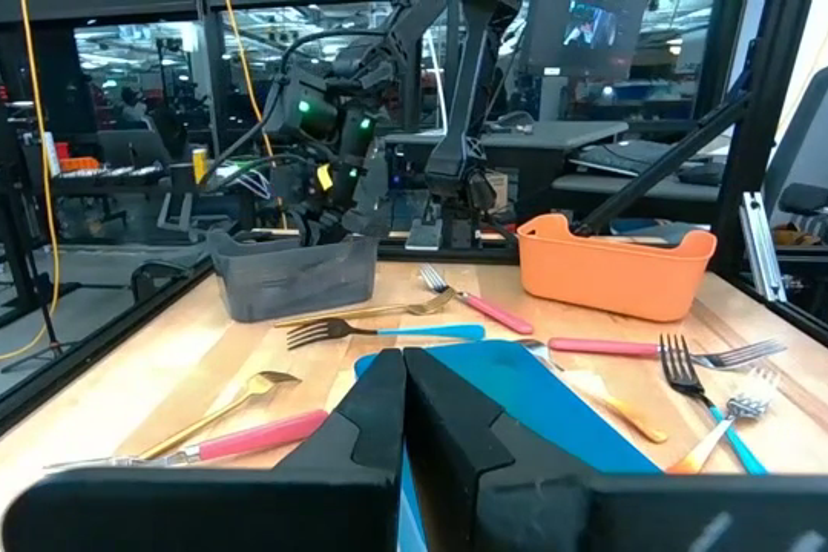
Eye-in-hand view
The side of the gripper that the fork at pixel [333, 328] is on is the left.
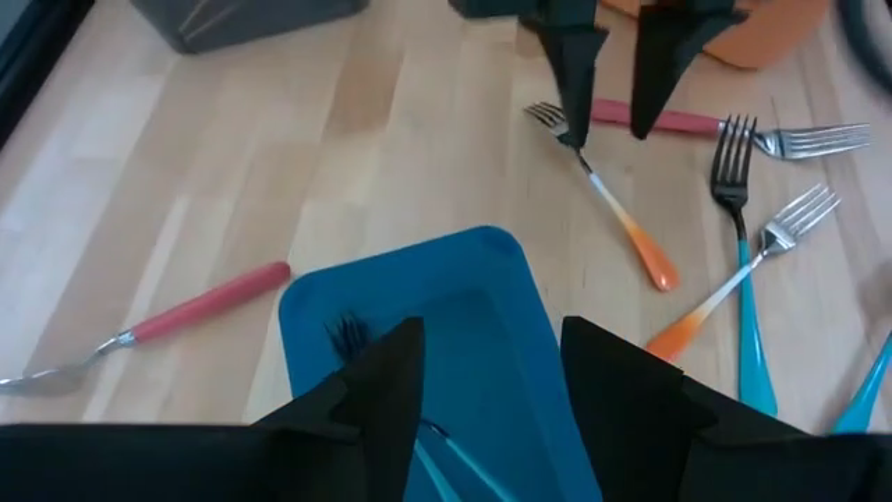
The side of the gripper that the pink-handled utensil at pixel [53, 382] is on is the left.
